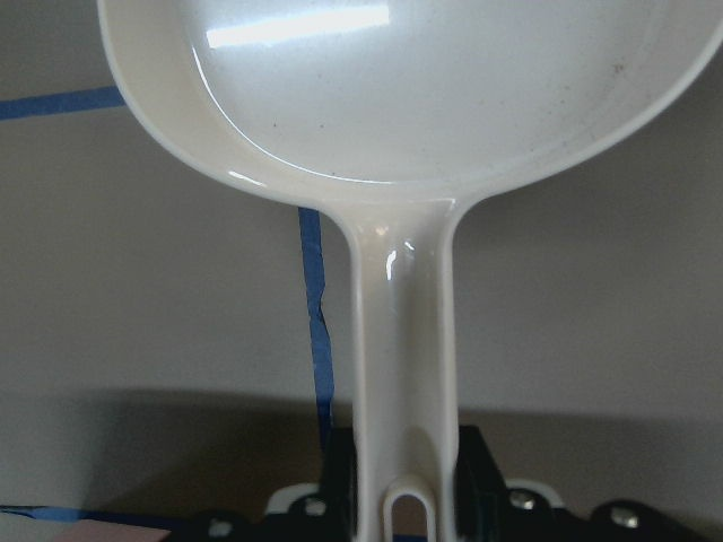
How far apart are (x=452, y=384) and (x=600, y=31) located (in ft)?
0.49

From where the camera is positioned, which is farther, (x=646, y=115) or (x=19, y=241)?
(x=19, y=241)

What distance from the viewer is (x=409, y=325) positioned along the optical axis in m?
0.15

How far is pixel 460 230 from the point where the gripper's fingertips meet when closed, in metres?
0.11

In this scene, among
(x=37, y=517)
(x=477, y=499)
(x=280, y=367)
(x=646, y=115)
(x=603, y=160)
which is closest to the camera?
(x=477, y=499)

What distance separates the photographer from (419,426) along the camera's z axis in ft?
0.49

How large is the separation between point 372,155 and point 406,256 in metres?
0.08

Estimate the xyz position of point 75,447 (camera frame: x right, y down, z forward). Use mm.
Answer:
(-168, 103, 305)

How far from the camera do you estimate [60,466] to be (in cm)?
31.0

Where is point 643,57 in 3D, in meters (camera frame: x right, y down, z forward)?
(0.104, -0.080, 0.195)

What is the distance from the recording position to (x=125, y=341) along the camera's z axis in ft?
0.94

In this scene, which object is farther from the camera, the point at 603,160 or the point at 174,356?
the point at 174,356

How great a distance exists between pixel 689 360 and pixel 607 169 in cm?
9.0

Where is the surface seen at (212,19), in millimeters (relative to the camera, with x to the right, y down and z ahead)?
(-64, -107, 223)

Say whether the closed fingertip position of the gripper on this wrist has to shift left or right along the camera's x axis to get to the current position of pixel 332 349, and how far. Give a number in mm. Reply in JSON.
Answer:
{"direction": "left", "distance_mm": 27}

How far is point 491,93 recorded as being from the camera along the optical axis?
0.21 m

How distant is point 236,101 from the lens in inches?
8.92

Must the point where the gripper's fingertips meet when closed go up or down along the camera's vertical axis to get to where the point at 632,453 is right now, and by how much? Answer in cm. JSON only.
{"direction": "down", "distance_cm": 2.5}

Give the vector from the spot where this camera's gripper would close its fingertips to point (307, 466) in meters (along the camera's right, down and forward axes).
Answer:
(-0.041, 0.045, 0.114)

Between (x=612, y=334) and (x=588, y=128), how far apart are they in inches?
3.60

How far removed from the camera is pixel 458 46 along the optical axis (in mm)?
214

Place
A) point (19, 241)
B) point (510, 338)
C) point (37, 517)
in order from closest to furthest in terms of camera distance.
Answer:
point (510, 338) < point (19, 241) < point (37, 517)

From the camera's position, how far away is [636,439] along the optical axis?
0.24 meters

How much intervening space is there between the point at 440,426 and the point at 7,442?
0.30m

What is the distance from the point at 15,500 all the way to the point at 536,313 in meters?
0.33

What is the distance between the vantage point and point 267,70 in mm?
225

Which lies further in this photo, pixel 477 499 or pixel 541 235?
pixel 541 235
